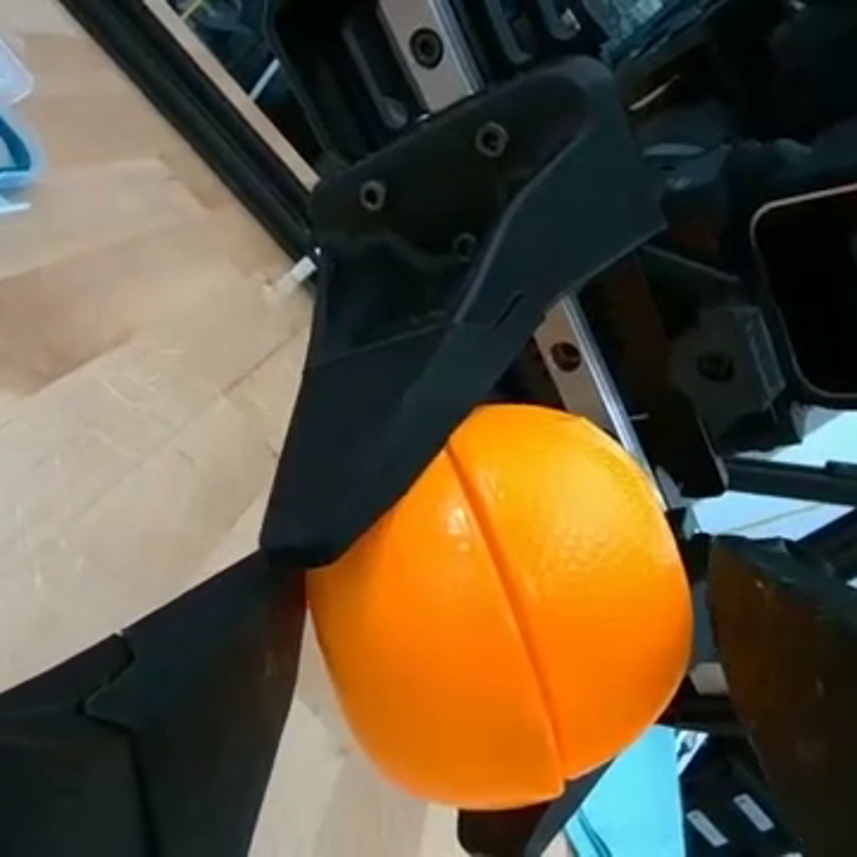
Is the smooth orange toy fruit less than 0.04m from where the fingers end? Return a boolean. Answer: true
